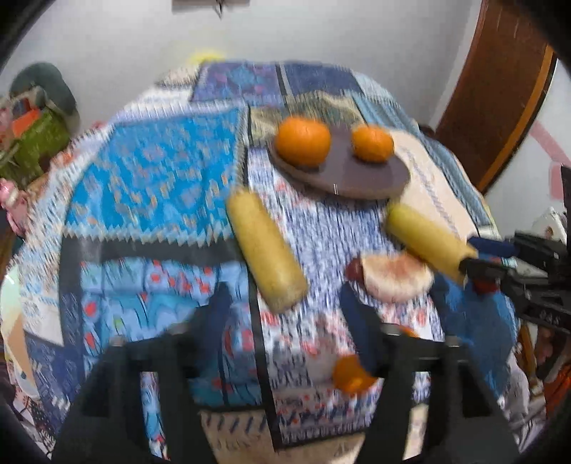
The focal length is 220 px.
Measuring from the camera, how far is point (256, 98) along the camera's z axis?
404mm

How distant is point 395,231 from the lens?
0.198 meters

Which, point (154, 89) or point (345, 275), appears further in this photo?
point (154, 89)

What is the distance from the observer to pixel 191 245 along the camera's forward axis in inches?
7.44

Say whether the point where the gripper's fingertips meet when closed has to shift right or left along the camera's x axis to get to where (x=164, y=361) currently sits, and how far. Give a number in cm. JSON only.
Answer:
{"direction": "left", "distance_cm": 4.0}

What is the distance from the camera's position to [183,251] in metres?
0.183

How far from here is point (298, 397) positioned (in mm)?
121

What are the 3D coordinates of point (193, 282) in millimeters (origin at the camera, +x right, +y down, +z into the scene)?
(-77, 44, 166)

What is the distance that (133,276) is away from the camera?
0.153 m

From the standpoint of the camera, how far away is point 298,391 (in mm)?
124

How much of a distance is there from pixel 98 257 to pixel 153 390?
14.1 cm

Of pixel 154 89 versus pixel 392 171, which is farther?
pixel 154 89

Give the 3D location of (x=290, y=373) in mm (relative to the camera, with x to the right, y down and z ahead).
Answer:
(3, 102, 132)

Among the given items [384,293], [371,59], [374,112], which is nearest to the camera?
[384,293]

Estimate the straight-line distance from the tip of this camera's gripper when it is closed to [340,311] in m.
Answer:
0.066

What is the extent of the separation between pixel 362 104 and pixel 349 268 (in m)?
0.428

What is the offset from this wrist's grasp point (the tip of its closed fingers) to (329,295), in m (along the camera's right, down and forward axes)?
(0.037, 0.020, 0.045)

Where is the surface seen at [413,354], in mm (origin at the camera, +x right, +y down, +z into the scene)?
(45, 44, 59)

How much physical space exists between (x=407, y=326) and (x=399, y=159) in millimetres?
239

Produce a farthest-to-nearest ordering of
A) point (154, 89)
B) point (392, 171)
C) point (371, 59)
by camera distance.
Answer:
point (371, 59) → point (154, 89) → point (392, 171)

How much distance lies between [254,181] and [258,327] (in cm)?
15.5

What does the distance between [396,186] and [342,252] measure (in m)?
0.111

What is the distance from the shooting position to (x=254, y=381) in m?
0.126

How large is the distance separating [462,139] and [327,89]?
1.878 meters

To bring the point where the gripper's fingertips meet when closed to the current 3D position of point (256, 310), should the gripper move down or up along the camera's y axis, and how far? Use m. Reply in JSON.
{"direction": "down", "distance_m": 0.026}

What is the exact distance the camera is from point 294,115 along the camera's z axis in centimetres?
37.6

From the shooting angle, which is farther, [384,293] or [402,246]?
[402,246]
